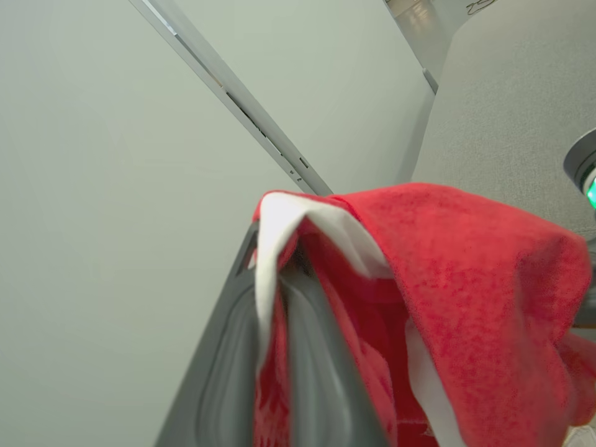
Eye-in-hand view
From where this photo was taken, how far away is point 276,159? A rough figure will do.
About 0.75 meters.
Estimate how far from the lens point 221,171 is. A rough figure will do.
About 0.63 meters.
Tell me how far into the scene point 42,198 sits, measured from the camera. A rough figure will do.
About 0.40 meters.
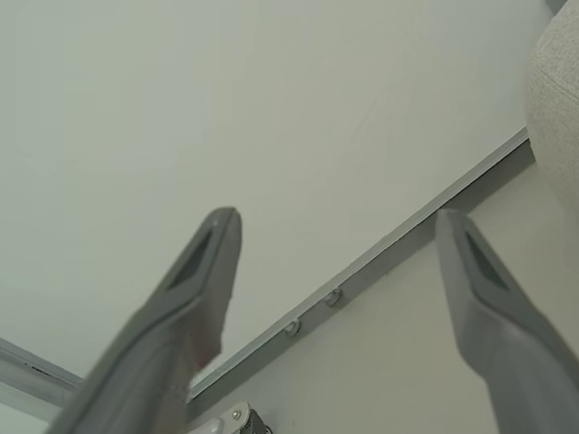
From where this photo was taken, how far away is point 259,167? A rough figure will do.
About 0.71 meters.
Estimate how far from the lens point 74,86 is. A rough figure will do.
About 0.62 meters.
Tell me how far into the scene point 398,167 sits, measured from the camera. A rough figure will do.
About 0.72 meters.
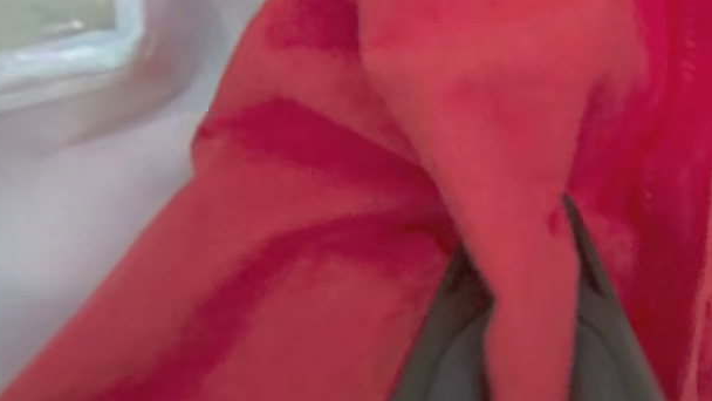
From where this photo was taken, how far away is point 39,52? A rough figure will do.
About 0.11 meters.
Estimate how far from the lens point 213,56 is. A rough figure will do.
About 0.14 meters.
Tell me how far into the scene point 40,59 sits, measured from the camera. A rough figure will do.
About 0.11 meters.
